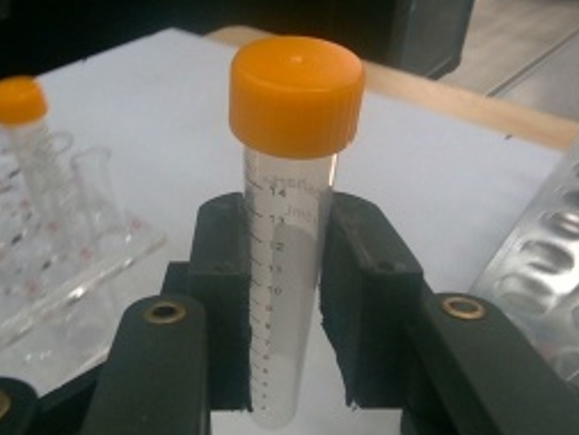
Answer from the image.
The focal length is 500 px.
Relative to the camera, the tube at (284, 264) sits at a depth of 8.7 centimetres.
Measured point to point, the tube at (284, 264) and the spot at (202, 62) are 46.7 centimetres apart.
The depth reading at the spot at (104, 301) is 22.4 centimetres.
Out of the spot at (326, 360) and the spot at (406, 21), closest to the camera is the spot at (326, 360).
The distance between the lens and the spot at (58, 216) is 20.4 centimetres.
